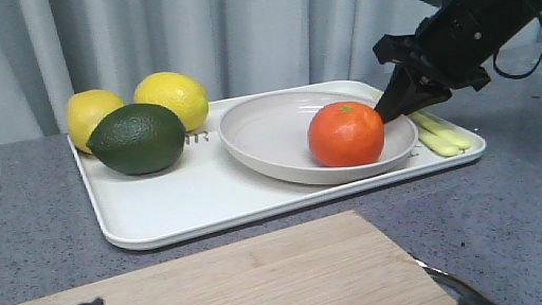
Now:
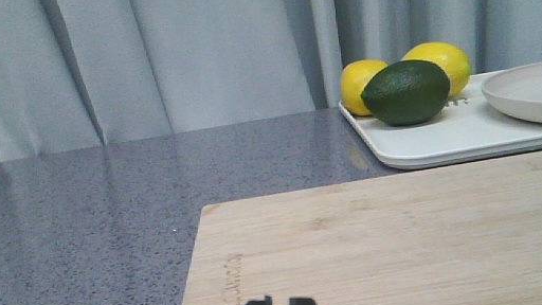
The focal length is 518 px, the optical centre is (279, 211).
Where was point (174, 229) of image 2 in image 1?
out of view
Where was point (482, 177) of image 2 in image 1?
[206, 278]
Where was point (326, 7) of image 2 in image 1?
[42, 20]
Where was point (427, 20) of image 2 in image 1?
[163, 32]
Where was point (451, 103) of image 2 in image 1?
[192, 138]
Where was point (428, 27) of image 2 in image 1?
[165, 40]
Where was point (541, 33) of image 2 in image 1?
[277, 56]
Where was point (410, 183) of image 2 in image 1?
[132, 291]
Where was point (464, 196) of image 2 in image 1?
out of view
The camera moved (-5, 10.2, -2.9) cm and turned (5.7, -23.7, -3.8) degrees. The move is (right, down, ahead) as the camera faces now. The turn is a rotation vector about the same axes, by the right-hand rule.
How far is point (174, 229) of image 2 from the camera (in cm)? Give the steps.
Same point in image 1: out of view, so can't triangulate
Depth ≈ 39.3 cm
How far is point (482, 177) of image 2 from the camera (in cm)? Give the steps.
Same point in image 1: (206, 278)
Lens distortion: small
Without the rotation = (206, 278) rotated by (-5.7, 23.7, 3.8) degrees = (419, 337)
Parallax in y = 337 - 177 = 160 px
Pixels from centre = 337 - 211 = 126 px
Depth = (focal length · move down - pixels from centre · move ahead) / parallax = (518 · 10.2 - 126 · (-2.9)) / 160 = (5283.6 - (-365.4)) / 160 = 5649 / 160 = 35.3 cm
